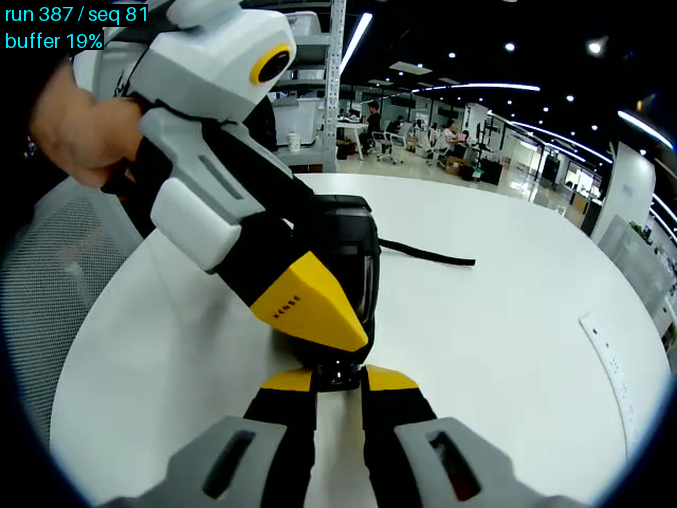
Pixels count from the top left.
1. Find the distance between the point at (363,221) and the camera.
4.2 inches
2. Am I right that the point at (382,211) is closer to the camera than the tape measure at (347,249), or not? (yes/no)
no
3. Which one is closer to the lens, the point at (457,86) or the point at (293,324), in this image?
the point at (293,324)
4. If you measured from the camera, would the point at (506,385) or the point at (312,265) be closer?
the point at (312,265)
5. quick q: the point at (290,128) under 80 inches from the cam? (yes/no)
yes
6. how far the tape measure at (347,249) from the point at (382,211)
9.3 inches
